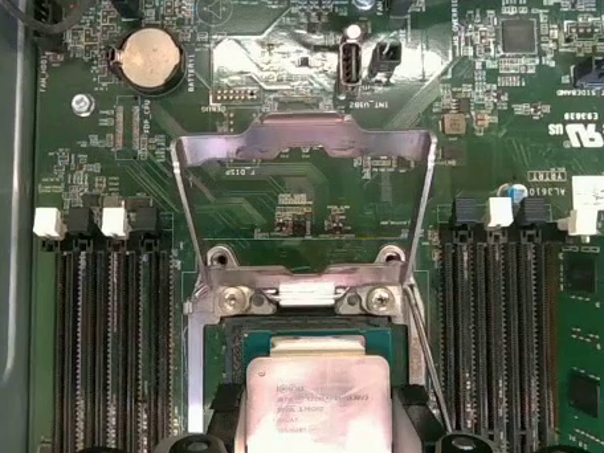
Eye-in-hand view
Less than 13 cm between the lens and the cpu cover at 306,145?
no
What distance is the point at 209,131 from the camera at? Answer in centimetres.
17.2 cm
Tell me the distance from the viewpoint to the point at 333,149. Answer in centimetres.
17.3 cm
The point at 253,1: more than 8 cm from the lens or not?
yes
